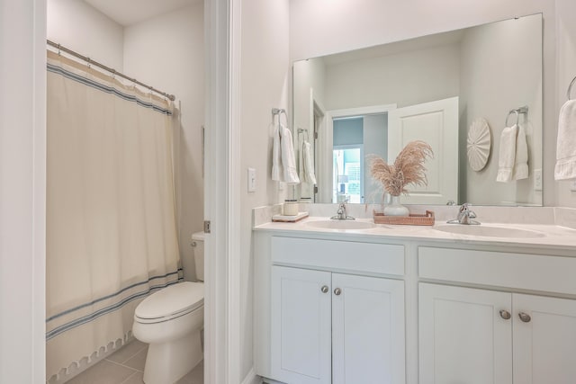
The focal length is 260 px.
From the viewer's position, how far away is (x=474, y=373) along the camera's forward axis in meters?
1.03

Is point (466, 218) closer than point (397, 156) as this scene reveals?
Yes

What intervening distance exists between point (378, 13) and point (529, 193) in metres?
1.42

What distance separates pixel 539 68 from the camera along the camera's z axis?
54.9 inches

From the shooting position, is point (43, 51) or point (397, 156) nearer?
point (43, 51)

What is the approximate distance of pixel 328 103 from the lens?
1.84m

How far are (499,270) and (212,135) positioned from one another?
1.27 metres

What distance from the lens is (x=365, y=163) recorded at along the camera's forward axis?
1.74 metres

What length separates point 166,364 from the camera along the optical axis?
4.66ft

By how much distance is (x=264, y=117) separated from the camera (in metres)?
1.48

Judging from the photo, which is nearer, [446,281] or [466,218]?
[446,281]

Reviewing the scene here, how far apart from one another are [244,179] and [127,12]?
200cm

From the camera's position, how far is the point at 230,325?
1.16 meters

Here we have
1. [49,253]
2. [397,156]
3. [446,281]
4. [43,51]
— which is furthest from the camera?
[397,156]

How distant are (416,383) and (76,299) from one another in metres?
1.75

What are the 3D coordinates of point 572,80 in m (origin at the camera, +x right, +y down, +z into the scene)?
(1.27, -0.50, 1.16)

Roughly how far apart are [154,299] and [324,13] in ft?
7.14

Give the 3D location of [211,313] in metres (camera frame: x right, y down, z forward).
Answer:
(-0.34, 0.54, 1.15)

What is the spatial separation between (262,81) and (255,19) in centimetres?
31

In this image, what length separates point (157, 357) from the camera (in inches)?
56.3

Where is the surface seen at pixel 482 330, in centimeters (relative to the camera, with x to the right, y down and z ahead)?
(76, 54, 102)

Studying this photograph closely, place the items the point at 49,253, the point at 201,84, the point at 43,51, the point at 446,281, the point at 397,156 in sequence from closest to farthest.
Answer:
the point at 43,51, the point at 446,281, the point at 49,253, the point at 397,156, the point at 201,84

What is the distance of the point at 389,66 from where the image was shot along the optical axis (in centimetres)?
170
